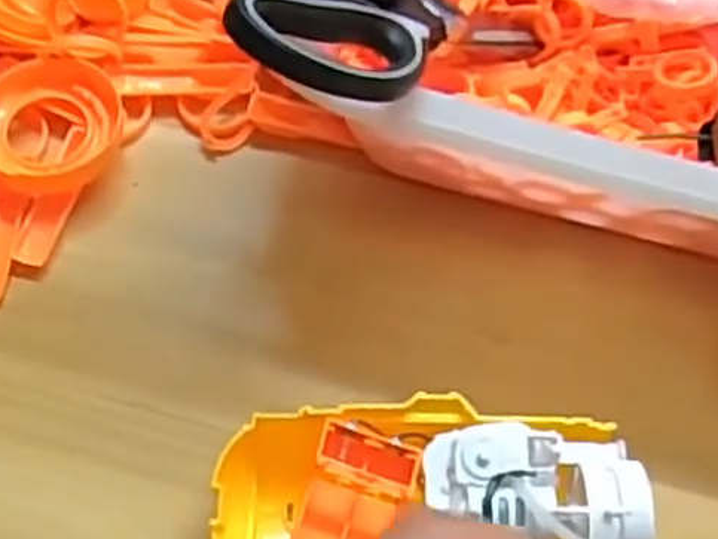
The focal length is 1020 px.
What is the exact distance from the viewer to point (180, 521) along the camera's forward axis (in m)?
0.356

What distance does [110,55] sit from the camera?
1.403 feet

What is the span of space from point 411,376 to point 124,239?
0.124 m

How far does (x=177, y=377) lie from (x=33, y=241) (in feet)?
0.271

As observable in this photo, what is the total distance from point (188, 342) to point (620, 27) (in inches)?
8.39

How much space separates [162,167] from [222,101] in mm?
37

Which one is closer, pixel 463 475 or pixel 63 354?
pixel 463 475

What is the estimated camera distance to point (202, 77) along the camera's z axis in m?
0.439

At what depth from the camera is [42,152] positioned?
41.8 cm

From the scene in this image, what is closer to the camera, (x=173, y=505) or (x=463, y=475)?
(x=463, y=475)

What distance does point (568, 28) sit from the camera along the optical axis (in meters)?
0.416

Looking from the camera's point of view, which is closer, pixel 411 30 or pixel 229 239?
pixel 411 30

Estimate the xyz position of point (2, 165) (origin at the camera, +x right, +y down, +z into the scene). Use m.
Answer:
(-0.140, -0.041, 0.399)

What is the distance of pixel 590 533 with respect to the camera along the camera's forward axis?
1.023 feet

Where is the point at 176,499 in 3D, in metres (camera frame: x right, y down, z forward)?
(-0.064, 0.081, 0.359)

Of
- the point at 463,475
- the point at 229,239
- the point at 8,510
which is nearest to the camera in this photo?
the point at 463,475

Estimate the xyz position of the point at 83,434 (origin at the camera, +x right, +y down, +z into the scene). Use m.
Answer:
(-0.099, 0.059, 0.366)

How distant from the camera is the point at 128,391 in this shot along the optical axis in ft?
1.217

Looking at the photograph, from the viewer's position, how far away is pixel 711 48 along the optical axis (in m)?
0.409

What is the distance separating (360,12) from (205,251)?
0.124 m

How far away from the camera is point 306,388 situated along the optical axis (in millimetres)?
379

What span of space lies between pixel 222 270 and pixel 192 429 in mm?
62

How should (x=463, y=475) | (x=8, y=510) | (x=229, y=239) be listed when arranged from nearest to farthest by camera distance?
(x=463, y=475)
(x=8, y=510)
(x=229, y=239)
